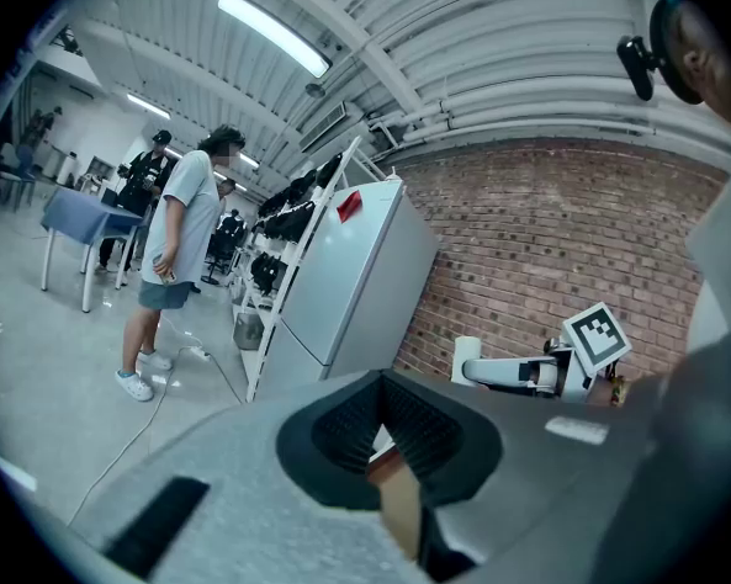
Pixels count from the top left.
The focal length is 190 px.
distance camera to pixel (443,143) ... 138.1 centimetres
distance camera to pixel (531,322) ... 71.1 centimetres
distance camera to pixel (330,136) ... 187.4 centimetres
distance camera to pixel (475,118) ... 91.5 centimetres
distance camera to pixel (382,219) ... 72.3 centimetres
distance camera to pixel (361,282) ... 73.7 centimetres
